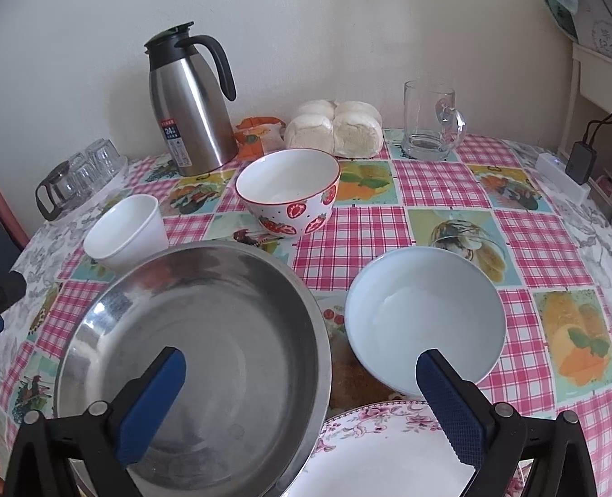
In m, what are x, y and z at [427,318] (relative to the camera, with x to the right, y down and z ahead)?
(0.092, 0.051, 0.191)

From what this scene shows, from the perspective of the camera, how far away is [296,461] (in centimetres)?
10.4

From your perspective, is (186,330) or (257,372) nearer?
(257,372)

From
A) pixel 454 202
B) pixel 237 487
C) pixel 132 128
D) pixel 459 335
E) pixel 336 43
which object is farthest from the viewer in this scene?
pixel 132 128

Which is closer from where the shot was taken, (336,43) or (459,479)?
(459,479)

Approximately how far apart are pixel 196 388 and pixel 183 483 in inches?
2.86

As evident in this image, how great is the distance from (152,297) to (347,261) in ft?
0.627

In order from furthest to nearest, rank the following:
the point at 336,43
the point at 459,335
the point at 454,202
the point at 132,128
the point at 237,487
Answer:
the point at 132,128
the point at 336,43
the point at 454,202
the point at 459,335
the point at 237,487

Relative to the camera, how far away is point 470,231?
0.276 meters

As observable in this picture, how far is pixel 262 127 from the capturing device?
0.448 meters

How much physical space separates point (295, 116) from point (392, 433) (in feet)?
1.407

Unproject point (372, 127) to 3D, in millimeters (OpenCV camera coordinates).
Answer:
(95, -174, 363)

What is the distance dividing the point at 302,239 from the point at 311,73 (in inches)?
14.49

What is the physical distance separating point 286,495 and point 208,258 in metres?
0.194

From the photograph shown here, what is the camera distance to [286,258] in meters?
0.285

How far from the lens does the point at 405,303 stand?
0.200 metres

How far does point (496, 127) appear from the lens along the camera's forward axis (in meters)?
0.452

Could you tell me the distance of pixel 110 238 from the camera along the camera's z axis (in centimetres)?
31.4

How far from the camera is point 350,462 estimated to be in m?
0.140

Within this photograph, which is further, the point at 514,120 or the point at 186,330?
the point at 514,120

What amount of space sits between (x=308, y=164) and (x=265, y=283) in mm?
176

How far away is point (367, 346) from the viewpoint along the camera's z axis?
0.554 ft

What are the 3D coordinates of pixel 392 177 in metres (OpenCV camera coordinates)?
(0.118, -0.098, 0.360)
